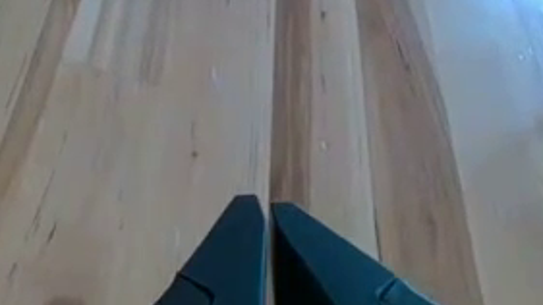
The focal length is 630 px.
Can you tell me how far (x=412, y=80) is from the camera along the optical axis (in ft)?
1.011

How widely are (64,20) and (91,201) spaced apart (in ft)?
0.278

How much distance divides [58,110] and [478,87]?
20.9cm

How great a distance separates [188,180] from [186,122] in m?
0.026

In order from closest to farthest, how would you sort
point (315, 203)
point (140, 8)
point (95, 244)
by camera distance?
point (95, 244), point (315, 203), point (140, 8)

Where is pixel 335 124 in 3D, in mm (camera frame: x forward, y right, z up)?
(272, 27, 12)

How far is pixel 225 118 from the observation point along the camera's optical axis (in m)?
0.251

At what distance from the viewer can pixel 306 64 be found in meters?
0.287

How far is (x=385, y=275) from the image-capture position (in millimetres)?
77

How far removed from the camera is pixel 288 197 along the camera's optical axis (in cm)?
24.1

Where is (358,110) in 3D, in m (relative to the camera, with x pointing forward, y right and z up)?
(0.282, 0.038, 0.019)

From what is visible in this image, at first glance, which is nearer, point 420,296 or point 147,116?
point 420,296

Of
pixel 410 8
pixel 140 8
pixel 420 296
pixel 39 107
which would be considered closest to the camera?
pixel 420 296

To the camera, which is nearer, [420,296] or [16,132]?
[420,296]

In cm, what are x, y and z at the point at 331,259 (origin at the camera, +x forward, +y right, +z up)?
(8.0, 0.7, -1.3)

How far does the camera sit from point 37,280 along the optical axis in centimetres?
18.8

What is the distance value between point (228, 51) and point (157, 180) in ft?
0.253

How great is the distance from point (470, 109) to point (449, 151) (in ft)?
0.115

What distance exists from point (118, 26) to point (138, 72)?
0.026 metres

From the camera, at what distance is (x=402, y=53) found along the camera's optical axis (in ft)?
1.040

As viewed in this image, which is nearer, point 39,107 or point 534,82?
point 39,107

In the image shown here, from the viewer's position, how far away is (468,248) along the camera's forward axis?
26.1 centimetres

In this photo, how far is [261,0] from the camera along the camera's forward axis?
300 mm
